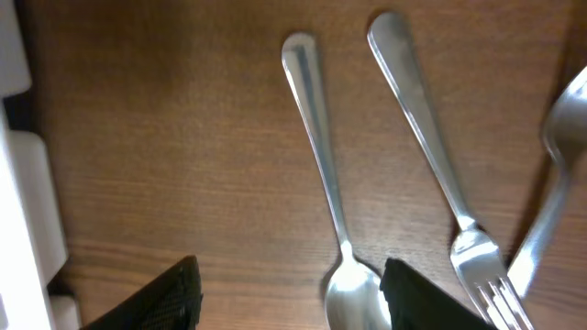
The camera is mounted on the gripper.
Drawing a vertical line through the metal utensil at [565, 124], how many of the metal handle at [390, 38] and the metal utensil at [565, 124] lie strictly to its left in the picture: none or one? One.
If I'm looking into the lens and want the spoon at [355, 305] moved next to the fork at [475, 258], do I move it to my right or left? Left.
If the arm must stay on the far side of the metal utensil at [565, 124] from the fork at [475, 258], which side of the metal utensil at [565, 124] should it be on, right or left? Right.
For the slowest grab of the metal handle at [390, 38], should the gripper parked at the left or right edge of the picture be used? Left.
